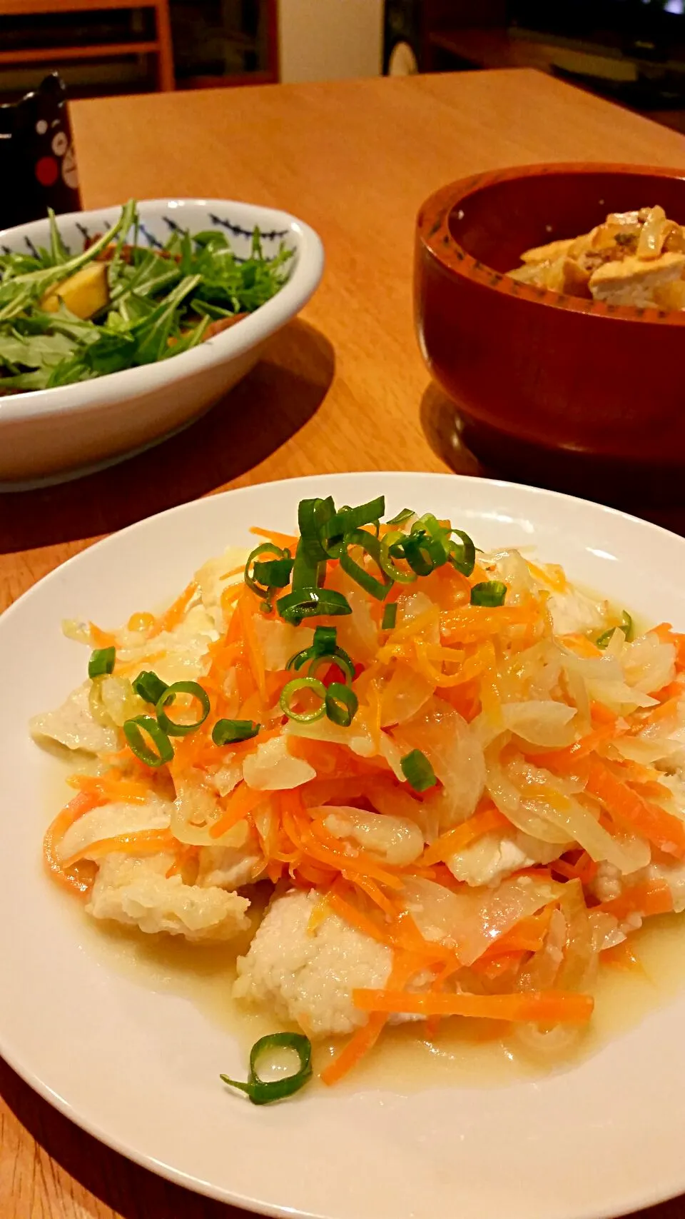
The breadth of the sliced green onion located at 275,1085 is about 14 mm.
In this image, the depth of the sliced onion located at 474,910 is roughly 336 mm.
In the real world, the longest dimension of the shredded carrot located at 481,1005 is about 58 mm.
Relative to the camera, the shredded carrot located at 481,1005 sits at a depth of 320 mm.
